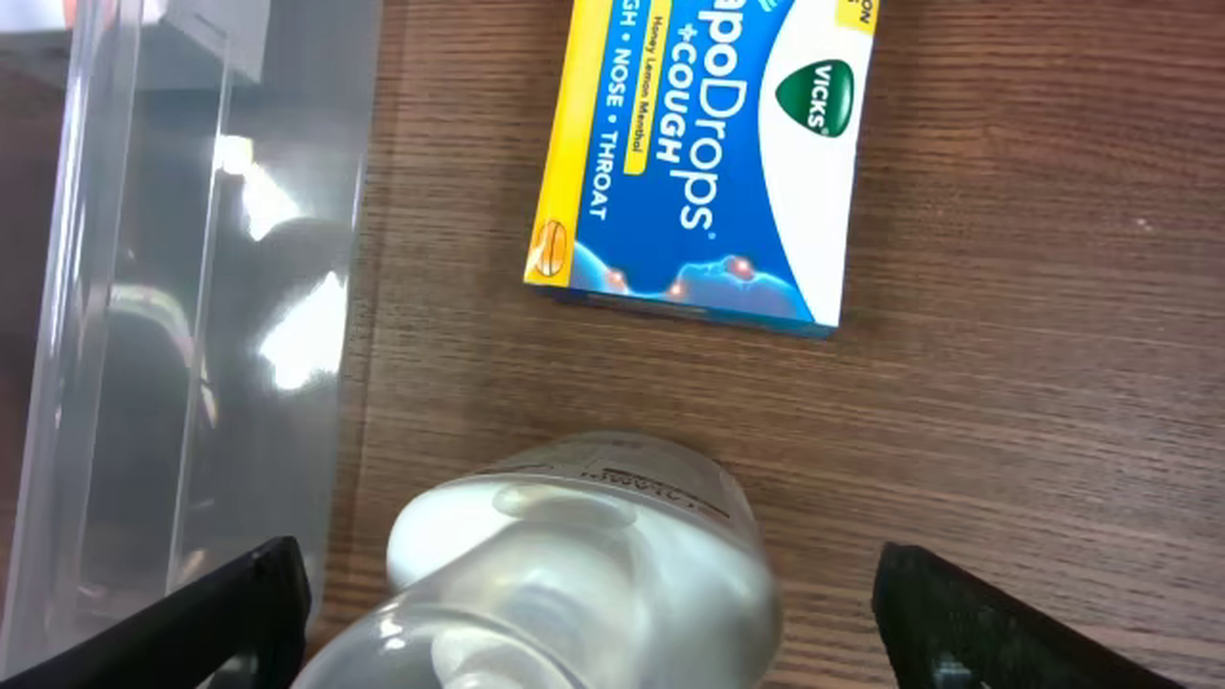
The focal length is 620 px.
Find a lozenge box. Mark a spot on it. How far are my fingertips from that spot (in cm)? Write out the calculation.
Where the fingertips would meet: pixel (605, 570), depth ≈ 9.5 cm
Lozenge box: pixel (695, 207), depth ≈ 15.5 cm
Forward = object depth - fingertip depth = 15.5 - 9.5 = 6.0 cm
Right of the fingertips ≈ 2.2 cm
Down from the fingertips ≈ -6.9 cm
Total distance = sqrt(forward^2 + right^2 + down^2) = sqrt(6.0^2 + 2.2^2 + (-6.9)^2) = 9.4 cm
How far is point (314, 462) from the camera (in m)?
0.199
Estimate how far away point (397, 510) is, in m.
0.194
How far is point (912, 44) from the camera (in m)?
0.179
